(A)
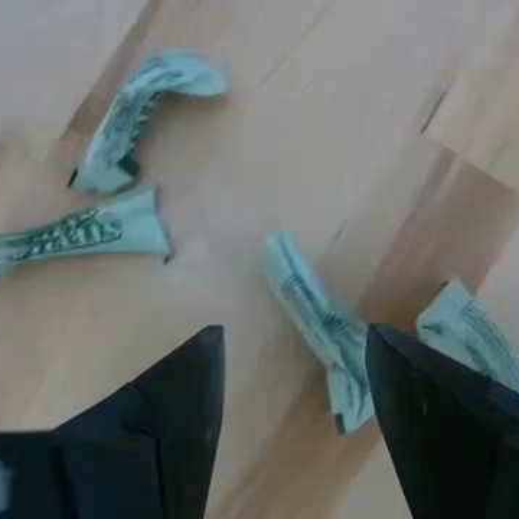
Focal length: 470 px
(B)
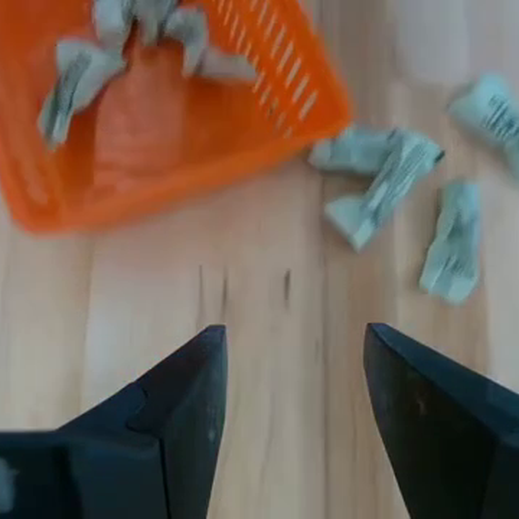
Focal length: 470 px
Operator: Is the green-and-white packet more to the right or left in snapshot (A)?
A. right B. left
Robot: B.
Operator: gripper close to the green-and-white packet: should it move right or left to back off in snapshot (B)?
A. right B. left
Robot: B.
